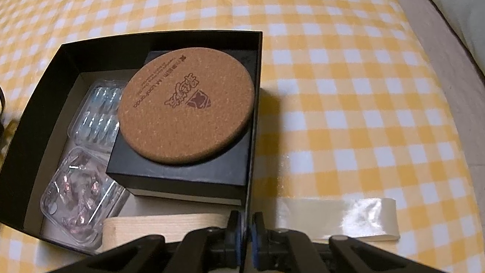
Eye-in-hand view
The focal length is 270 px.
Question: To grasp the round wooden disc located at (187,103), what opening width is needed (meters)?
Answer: 0.095 meters

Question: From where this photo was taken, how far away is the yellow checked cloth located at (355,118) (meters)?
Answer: 0.235 meters

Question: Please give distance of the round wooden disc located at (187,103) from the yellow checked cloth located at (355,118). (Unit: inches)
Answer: 5.9 inches

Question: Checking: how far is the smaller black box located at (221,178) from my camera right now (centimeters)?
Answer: 16.0 centimeters

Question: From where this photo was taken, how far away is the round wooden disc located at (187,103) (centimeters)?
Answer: 17.4 centimeters

